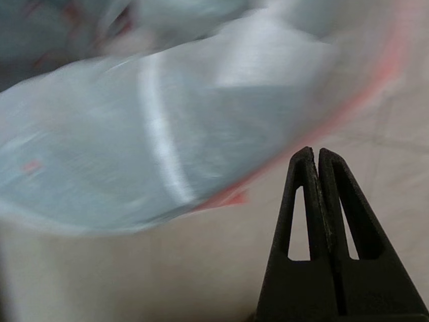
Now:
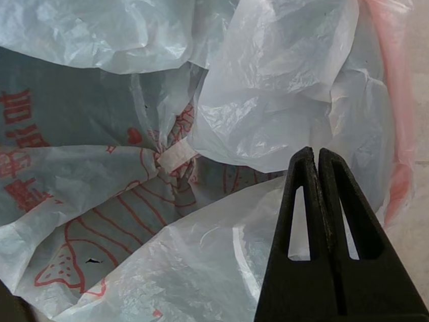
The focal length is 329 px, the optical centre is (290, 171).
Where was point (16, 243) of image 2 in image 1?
out of view
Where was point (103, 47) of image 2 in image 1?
out of view
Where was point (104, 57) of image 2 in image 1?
out of view
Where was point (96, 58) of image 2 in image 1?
out of view
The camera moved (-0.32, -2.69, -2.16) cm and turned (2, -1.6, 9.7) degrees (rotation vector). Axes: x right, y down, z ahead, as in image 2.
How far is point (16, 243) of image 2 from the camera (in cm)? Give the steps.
In image 1: out of view, so can't triangulate
Estimated depth ≈ 18.8 cm
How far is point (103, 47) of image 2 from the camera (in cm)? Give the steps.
In image 1: out of view, so can't triangulate
Estimated depth ≈ 14.5 cm
